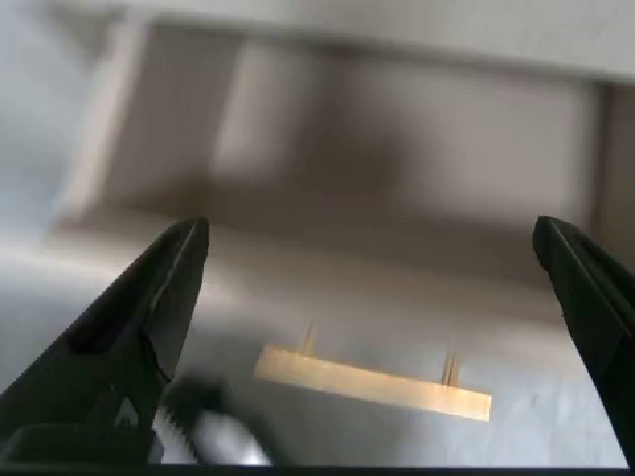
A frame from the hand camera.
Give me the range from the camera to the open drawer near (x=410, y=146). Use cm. 36.9 cm
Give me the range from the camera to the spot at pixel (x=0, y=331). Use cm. 74.9 cm
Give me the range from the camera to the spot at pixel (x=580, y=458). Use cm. 59.5 cm
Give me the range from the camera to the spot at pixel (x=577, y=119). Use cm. 35.0 cm
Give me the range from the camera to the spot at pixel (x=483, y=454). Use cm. 61.3 cm
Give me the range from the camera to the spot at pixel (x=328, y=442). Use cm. 65.4 cm
